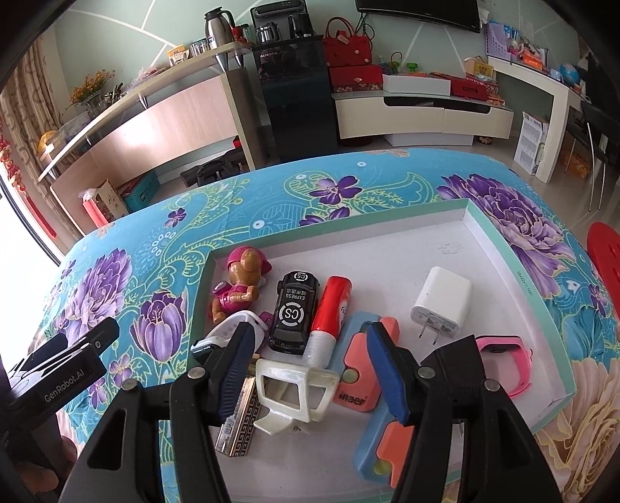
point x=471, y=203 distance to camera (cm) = 20.9
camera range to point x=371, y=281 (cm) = 20.4
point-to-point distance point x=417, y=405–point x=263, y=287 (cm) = 18.0
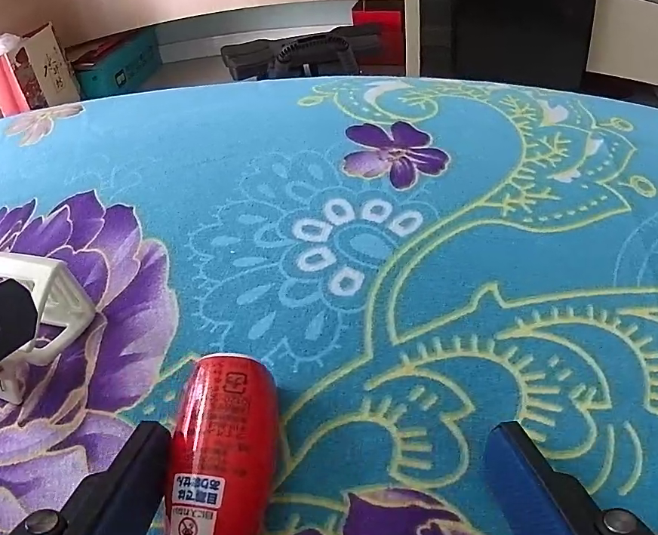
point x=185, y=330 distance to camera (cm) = 14.4
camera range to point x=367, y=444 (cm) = 11.5
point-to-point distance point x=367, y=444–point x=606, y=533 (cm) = 6.6
